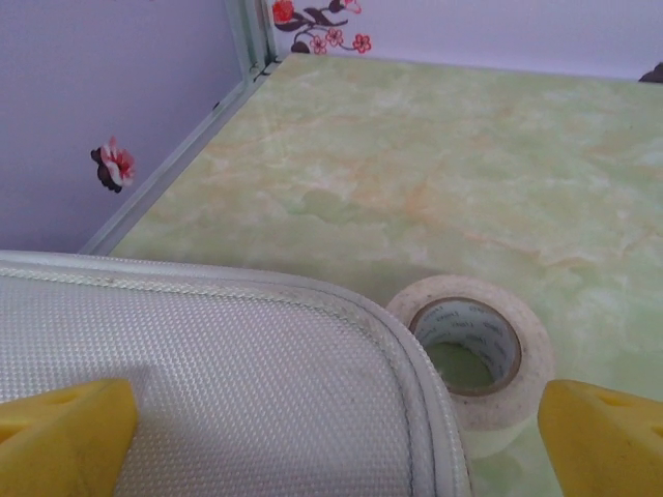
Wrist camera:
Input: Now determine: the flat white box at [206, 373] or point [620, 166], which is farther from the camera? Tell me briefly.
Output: The farther one is point [620, 166].
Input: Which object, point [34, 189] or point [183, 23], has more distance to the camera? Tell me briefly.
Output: Point [183, 23] is further away.
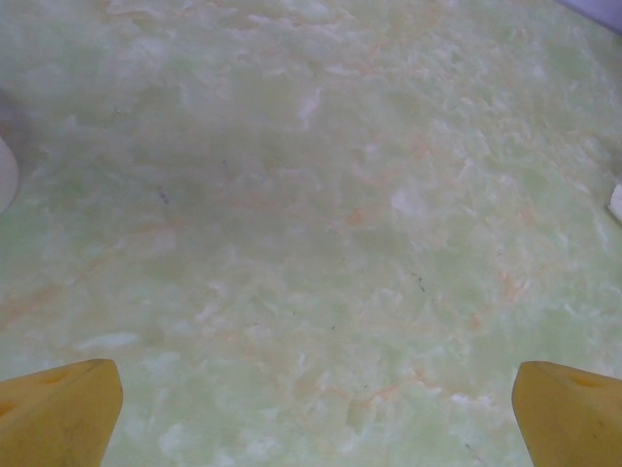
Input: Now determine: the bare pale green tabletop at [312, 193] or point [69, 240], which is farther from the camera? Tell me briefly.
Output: The farther one is the bare pale green tabletop at [312, 193].
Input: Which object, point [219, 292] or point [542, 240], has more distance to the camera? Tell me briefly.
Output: Point [542, 240] is further away.
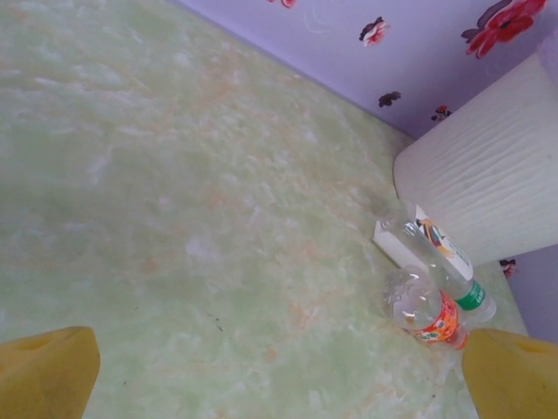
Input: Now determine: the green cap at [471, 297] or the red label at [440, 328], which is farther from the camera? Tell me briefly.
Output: The farther one is the green cap.
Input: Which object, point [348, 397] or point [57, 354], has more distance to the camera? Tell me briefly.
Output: Point [348, 397] is further away.
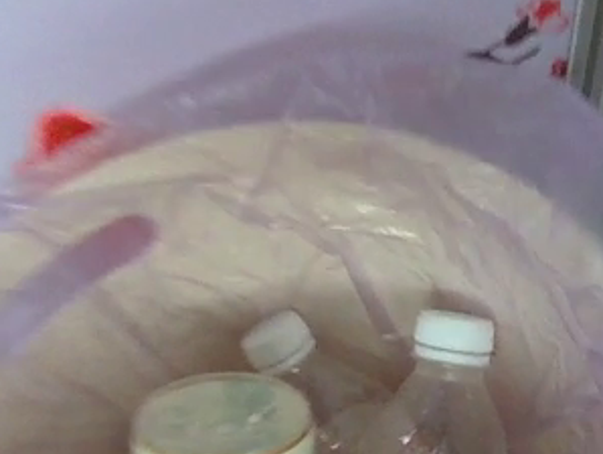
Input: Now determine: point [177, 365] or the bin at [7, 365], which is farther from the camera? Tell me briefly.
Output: The farther one is point [177, 365].
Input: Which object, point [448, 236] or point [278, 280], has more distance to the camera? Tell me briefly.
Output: Point [278, 280] is further away.
